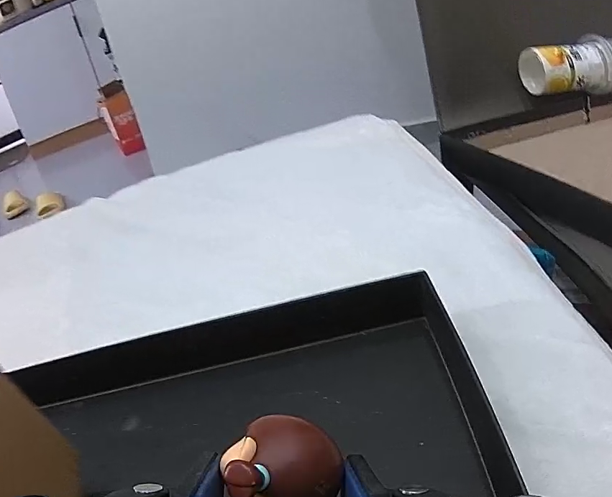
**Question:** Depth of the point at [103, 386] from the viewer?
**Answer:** About 29.2 cm

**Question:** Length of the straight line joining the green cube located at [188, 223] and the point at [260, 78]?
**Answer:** No green cube in this image

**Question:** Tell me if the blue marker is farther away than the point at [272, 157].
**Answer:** Not in frame

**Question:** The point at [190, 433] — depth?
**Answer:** About 25.6 cm

